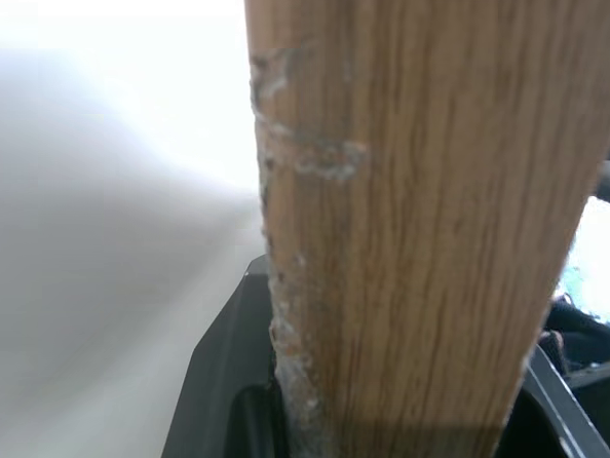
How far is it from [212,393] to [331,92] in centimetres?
4.6

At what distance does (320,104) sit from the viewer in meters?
0.054

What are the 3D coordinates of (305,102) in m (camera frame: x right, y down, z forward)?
(0.000, -0.017, 0.054)

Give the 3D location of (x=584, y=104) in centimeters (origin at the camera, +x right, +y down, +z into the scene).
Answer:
(3.6, -1.6, 5.1)

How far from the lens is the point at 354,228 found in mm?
60

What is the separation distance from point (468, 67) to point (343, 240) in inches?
1.11

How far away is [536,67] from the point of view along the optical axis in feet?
0.162

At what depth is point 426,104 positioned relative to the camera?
0.052 meters

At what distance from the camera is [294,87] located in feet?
0.176

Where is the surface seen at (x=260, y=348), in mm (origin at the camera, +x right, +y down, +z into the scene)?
(-7, 19, 64)

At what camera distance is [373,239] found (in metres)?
0.060

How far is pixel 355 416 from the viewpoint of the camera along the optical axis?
0.198ft

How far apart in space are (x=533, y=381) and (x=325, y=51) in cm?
6.0

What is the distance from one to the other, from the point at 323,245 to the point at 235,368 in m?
0.023

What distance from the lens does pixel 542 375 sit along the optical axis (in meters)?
0.066

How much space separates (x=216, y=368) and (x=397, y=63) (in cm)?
5.0

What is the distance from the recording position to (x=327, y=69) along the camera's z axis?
0.052m
